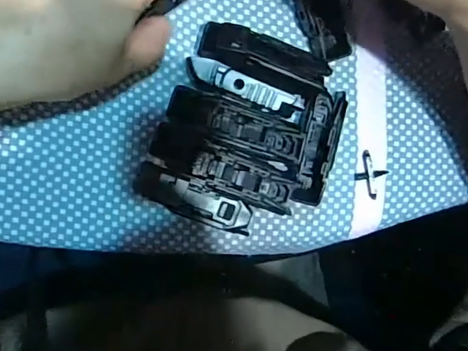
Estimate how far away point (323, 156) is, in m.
0.26
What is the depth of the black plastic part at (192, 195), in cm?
25.4
